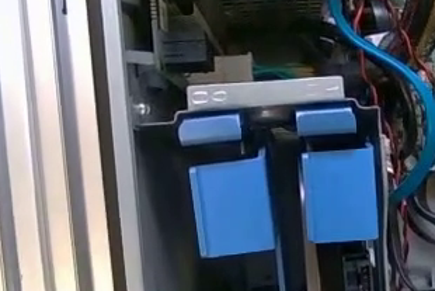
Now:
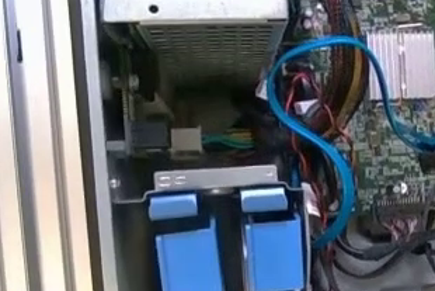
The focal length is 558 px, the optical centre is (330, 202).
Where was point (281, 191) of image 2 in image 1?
[348, 110]
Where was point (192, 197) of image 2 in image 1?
[235, 117]
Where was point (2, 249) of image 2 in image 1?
[44, 215]
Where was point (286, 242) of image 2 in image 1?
[355, 176]
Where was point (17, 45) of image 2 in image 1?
out of view
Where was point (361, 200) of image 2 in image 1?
out of view
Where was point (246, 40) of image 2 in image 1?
out of view
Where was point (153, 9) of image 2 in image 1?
out of view
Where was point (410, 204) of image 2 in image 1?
out of view
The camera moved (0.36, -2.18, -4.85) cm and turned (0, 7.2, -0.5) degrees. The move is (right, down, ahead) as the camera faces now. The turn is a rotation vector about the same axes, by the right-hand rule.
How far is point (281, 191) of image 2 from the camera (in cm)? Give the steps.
Same point in image 1: (348, 110)
Lens distortion: small
With the camera's turn undone = (348, 110) rotated by (0, -7.2, 0.5) degrees = (279, 110)
Parallax in y = 110 − 191 = -81 px
Pixels from centre = 110 − 202 = -92 px
Depth = (focal length × move down − pixels from centre × move ahead) ÷ parallax = (558 × (-2.18) − (-92) × (-4.85)) ÷ (-81) = (-1216.44 − 446.2) ÷ (-81) = -1662.64 ÷ (-81) = 20.5 cm
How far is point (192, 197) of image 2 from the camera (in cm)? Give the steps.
Same point in image 1: (235, 117)
Lens distortion: small
With the camera's turn undone = (235, 117) rotated by (0, -7.2, 0.5) degrees = (162, 113)
Parallax in y = 113 − 197 = -84 px
Pixels from centre = 113 − 202 = -89 px
Depth = (focal length × move down − pixels from centre × move ahead) ÷ parallax = (558 × (-2.18) − (-89) × (-4.85)) ÷ (-84) = (-1216.44 − 431.65) ÷ (-84) = -1648.09 ÷ (-84) = 19.6 cm
